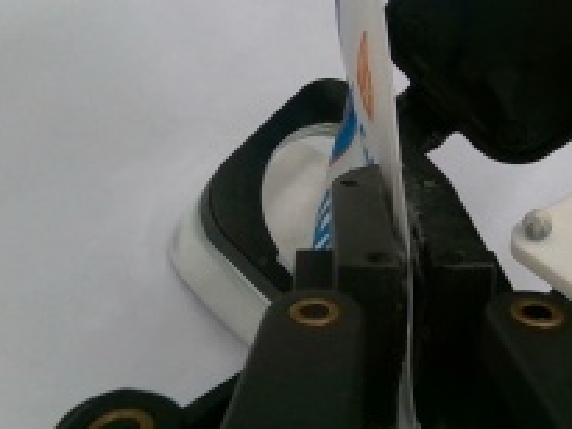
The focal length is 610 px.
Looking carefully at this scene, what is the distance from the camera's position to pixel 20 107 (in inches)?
9.88

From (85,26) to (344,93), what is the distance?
0.131 meters

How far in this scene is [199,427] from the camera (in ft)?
0.223

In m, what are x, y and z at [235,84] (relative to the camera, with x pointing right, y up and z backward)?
(-0.023, 0.061, -0.287)

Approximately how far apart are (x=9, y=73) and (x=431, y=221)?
216 mm

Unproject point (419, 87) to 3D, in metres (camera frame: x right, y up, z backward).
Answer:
(0.047, 0.044, -0.207)

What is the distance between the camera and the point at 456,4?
18.4 centimetres

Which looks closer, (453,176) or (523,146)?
(523,146)

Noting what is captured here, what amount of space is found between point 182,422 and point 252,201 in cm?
12.5

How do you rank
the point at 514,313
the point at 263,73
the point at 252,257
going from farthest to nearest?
1. the point at 263,73
2. the point at 252,257
3. the point at 514,313

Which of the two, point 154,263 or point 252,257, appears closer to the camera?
point 252,257

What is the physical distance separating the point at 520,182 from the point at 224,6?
0.601 feet

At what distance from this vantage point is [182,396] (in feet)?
0.791

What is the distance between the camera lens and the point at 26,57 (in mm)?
257

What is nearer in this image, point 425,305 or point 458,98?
point 425,305

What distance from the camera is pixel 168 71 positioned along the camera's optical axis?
27.7 centimetres

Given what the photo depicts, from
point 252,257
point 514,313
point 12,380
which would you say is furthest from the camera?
point 12,380

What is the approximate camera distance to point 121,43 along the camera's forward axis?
0.273 meters

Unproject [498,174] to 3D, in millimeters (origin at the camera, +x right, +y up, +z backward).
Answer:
(116, 22, -325)

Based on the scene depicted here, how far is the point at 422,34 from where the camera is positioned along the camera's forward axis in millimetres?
195

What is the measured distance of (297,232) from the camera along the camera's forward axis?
0.276 metres

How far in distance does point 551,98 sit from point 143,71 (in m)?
0.173

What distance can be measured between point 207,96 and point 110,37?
1.92 inches
